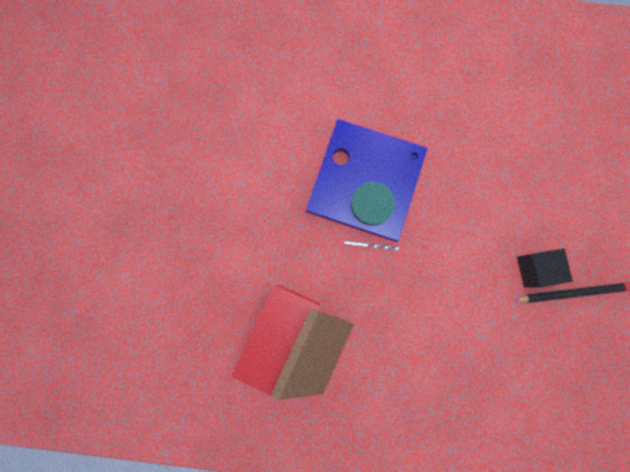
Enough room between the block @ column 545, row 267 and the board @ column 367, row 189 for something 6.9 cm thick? yes
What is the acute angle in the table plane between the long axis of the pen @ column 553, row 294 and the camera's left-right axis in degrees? 7
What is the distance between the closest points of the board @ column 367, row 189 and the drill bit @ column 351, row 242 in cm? 0.5
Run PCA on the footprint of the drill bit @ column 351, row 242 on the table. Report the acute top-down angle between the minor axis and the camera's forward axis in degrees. 6
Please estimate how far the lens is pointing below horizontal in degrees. 83
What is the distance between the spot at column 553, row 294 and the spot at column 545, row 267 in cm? 4.6
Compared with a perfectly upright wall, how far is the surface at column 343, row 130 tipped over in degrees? 90
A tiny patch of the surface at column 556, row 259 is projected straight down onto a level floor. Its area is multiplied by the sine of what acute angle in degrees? 90
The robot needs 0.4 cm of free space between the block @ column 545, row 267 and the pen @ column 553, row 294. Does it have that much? yes
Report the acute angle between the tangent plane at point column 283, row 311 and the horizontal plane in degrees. 0
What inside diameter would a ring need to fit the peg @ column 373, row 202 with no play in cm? 5.0
